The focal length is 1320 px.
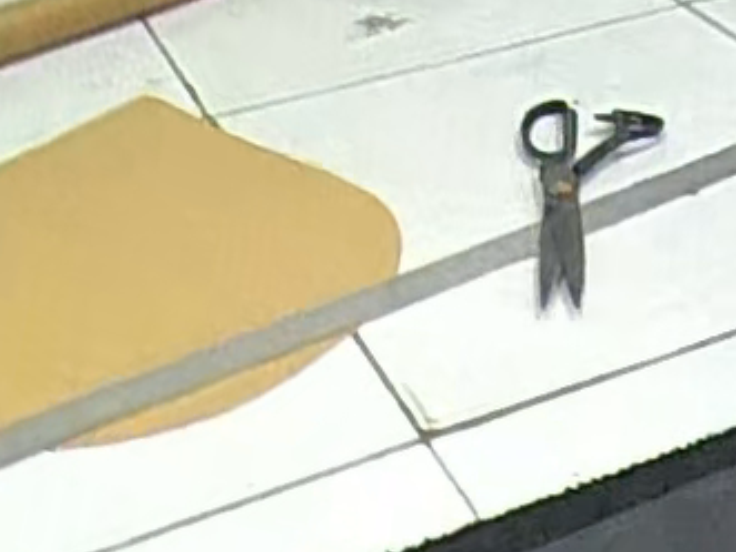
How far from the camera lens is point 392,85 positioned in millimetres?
1002

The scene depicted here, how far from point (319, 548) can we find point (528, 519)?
0.095 m

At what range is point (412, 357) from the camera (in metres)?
0.709

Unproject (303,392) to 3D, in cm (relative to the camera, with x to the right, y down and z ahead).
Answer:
(-3.2, 6.1, 69.3)

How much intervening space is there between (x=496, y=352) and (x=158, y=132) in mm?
316

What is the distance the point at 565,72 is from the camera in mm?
948

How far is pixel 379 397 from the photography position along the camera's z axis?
69.2cm

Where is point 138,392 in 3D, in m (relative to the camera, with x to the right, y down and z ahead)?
(-0.117, 0.061, 0.710)

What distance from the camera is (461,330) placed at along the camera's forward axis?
0.723 metres

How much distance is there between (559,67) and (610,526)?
454mm

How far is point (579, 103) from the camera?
92.3cm

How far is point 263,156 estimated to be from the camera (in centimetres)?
91.1

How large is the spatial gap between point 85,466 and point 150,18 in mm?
510

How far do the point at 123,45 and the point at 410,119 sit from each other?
0.230m

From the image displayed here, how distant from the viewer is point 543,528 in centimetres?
59.2

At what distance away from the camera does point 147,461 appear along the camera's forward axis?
0.668 meters

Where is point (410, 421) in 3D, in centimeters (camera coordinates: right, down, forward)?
(2.2, 7.4, 67.7)
